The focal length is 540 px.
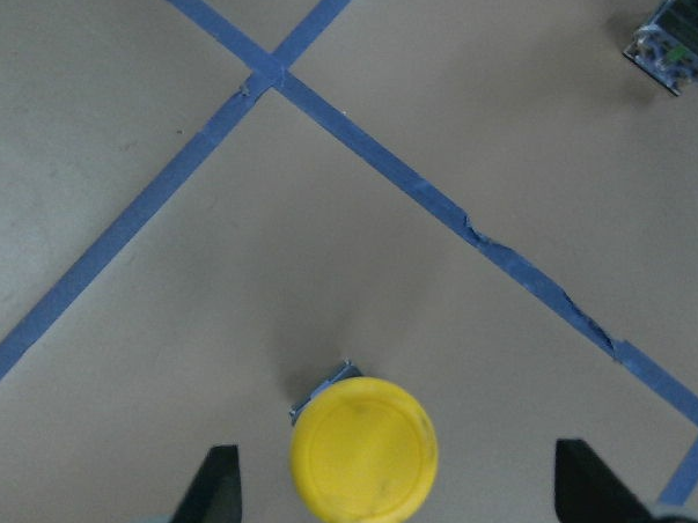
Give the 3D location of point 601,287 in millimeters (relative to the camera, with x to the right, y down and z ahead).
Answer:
(105, 11, 223)

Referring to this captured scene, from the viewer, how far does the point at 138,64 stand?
229 millimetres

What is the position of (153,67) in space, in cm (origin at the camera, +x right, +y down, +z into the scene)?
(-8.3, -8.2, 23.0)

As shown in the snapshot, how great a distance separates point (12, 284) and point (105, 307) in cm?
3.8

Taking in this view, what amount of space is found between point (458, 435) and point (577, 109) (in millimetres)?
148

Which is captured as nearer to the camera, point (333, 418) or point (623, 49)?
point (333, 418)

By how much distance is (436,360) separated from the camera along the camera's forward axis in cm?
21.6

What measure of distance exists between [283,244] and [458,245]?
0.07 metres

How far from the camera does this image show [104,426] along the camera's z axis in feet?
0.68

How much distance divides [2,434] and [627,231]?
0.26m

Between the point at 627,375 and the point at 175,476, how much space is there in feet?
0.60

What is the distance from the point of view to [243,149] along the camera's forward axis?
0.23m

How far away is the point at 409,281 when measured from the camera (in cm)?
22.1

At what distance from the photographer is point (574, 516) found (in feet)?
0.44

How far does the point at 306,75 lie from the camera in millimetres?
232

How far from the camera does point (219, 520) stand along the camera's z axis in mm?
125

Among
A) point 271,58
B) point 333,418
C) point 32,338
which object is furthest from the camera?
point 271,58

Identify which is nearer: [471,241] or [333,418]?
[333,418]

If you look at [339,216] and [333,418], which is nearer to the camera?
[333,418]

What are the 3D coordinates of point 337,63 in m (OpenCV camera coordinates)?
(-0.005, -0.086, 0.233)

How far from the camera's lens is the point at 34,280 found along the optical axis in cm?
21.5

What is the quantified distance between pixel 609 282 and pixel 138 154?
0.666ft

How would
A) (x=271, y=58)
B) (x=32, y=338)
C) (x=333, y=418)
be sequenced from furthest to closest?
(x=271, y=58)
(x=32, y=338)
(x=333, y=418)
